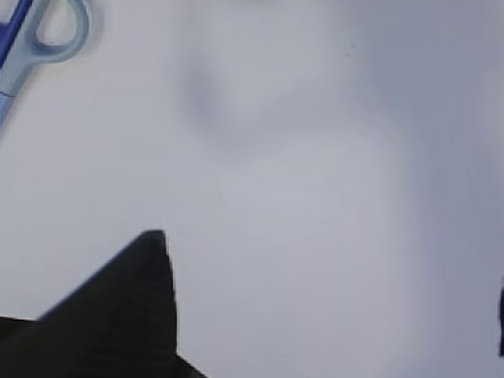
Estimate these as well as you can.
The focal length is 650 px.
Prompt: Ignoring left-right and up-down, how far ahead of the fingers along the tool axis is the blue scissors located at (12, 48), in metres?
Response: I'd say 0.173 m.

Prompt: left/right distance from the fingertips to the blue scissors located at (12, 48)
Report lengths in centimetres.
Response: Just about 13.6 cm left.

